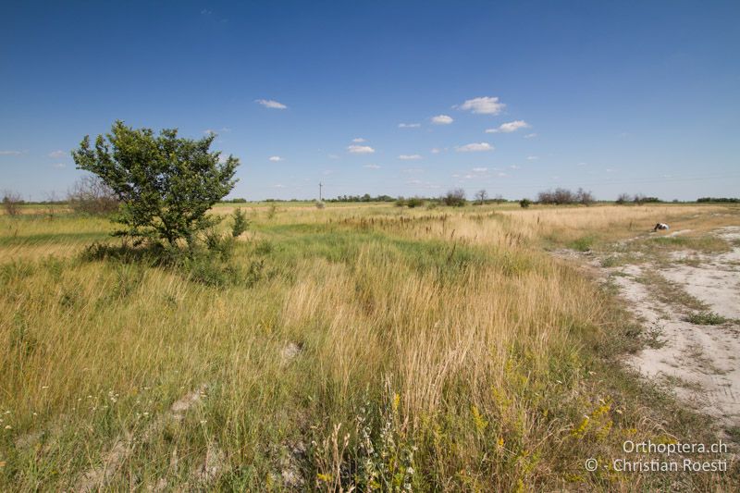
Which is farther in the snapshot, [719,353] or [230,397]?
[719,353]

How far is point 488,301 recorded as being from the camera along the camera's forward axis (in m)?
3.99

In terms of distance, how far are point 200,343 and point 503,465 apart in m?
3.07

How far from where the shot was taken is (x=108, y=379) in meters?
2.49

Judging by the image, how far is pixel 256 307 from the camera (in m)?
4.16

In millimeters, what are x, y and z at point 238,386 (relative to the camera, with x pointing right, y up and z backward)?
(-1140, -1208, -2561)

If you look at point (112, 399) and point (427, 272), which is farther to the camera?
point (427, 272)

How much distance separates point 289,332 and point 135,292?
2715 millimetres

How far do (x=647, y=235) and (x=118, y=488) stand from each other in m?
21.0

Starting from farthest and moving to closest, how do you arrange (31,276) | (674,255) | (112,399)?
1. (674,255)
2. (31,276)
3. (112,399)

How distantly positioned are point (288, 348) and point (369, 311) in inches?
62.6

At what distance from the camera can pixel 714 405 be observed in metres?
2.68

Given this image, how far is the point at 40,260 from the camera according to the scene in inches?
230

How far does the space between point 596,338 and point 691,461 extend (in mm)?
2021

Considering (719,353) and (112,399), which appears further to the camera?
(719,353)

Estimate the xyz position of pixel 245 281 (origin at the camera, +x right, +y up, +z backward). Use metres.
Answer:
(-2.27, -0.64, -5.39)

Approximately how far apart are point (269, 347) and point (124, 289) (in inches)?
115

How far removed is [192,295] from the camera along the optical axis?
15.2ft

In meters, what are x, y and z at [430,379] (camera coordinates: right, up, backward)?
(0.44, -0.97, -2.15)

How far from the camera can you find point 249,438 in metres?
2.03

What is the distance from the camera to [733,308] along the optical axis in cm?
488

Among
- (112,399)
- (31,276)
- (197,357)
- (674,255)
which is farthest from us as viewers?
(674,255)

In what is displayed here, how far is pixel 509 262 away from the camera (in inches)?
297
